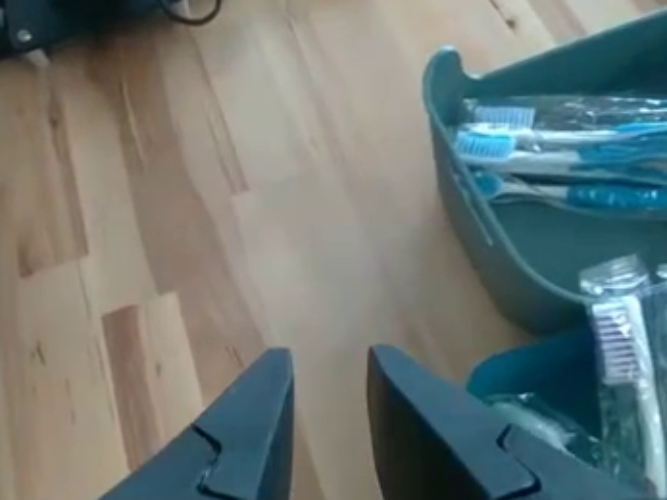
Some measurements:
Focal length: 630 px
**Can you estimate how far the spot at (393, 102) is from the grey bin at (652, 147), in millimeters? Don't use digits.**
One hundred forty-four millimetres.

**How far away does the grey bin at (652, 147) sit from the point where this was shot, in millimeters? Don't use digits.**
Three hundred eighteen millimetres.

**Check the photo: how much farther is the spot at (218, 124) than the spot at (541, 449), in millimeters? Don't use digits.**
Three hundred eighteen millimetres.

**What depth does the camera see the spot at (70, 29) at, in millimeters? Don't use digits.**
Four hundred six millimetres.

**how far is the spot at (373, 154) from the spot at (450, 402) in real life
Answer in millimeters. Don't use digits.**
Two hundred ninety-nine millimetres.

